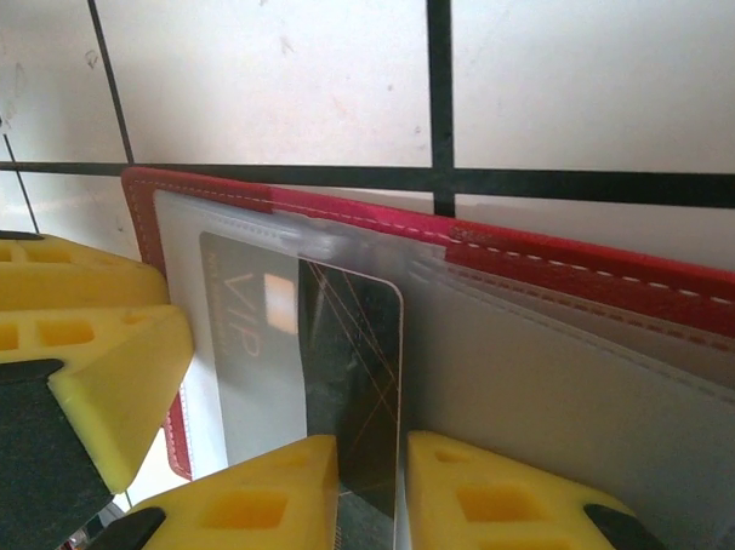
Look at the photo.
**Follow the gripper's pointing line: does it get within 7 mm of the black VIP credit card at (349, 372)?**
nope

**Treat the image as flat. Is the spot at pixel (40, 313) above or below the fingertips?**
above

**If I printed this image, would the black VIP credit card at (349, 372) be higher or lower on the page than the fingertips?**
higher

